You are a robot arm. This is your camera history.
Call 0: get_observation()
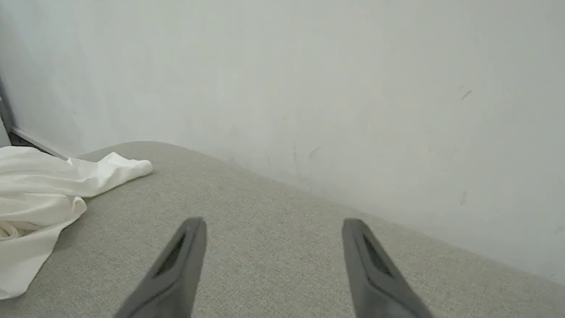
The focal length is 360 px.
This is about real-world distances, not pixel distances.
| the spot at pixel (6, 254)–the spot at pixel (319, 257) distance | 27.5 cm |
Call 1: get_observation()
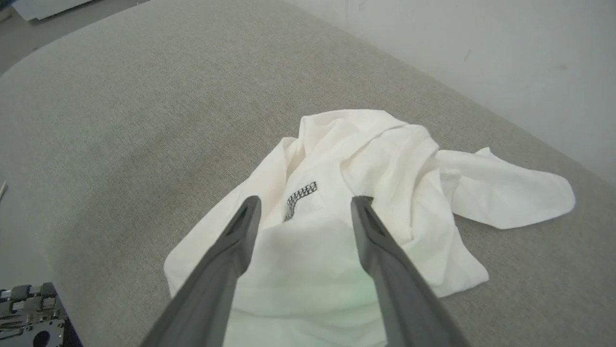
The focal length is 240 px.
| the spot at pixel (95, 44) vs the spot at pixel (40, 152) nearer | the spot at pixel (40, 152) |
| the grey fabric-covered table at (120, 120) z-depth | 24.4 cm |
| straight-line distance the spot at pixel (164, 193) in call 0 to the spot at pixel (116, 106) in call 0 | 60.5 cm |
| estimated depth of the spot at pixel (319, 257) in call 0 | 32.5 cm |
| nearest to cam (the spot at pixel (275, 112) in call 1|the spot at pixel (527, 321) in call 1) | the spot at pixel (527, 321) in call 1 |
